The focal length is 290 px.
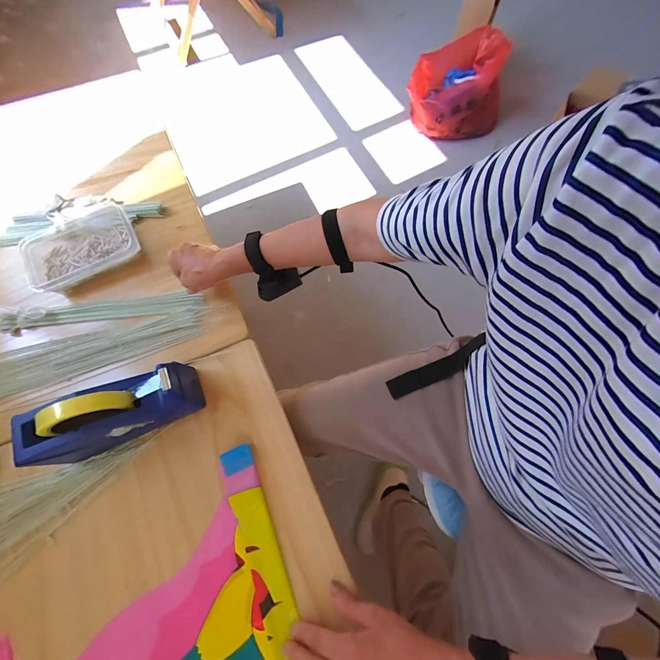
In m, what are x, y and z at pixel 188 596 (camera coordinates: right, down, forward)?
(-0.188, 0.354, 0.383)

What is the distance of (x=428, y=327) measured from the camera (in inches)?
40.78

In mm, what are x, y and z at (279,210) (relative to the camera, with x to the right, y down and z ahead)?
(-221, -522, 1259)

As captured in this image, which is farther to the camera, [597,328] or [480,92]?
[480,92]

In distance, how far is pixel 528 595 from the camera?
38.0 centimetres

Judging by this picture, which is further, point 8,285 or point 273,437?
point 8,285

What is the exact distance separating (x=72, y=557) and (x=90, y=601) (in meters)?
0.060

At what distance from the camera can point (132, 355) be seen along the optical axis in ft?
1.562

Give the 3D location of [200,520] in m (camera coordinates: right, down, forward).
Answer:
(-0.187, 0.275, 0.416)

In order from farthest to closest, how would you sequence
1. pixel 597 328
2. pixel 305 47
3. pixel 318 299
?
pixel 305 47
pixel 318 299
pixel 597 328

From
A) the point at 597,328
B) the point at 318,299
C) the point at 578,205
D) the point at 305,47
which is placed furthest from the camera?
the point at 305,47

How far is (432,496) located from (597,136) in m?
0.517

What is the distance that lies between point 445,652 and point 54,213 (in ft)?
2.915

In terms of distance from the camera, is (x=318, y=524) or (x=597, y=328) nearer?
(x=597, y=328)

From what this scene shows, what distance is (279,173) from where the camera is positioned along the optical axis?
4.174 ft

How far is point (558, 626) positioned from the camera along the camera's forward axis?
0.363m

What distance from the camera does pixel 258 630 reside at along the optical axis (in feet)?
1.212

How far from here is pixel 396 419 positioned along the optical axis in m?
0.457

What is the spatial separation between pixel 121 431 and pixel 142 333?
170mm

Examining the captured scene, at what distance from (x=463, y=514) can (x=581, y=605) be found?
0.505ft

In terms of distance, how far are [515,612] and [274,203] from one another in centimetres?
134.8

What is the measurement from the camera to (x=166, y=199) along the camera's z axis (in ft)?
1.953

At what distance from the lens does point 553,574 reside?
1.192ft
